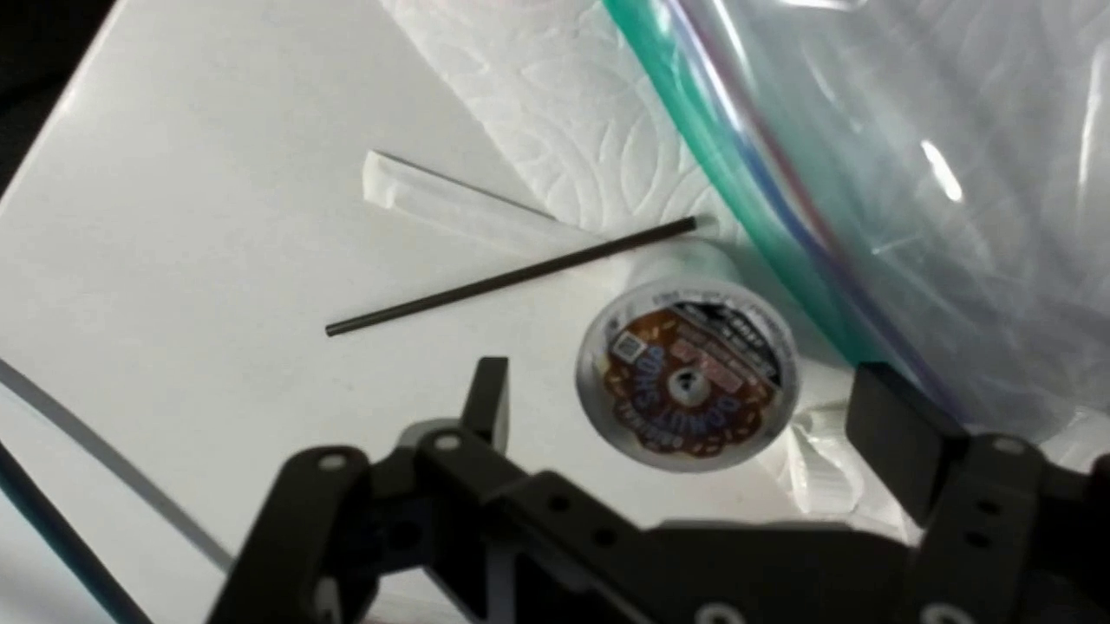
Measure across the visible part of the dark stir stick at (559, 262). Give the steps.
Actual size ~ 12.3 cm
Opposite edges: (326, 333), (709, 218)
Size in pixels = sqrt((709 - 326)**2 + (333 - 218)**2) = 400 px
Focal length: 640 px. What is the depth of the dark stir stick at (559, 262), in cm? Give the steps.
Depth = focal length * actual size / size in pixels = 640 * 12.3 / 400 = 19.7 cm
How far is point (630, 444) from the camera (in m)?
0.150
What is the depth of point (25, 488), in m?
0.229
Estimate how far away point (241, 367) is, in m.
0.216
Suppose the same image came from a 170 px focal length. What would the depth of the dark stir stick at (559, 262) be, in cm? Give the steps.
Depth = focal length * actual size / size in pixels = 170 * 12.3 / 400 = 5.2 cm
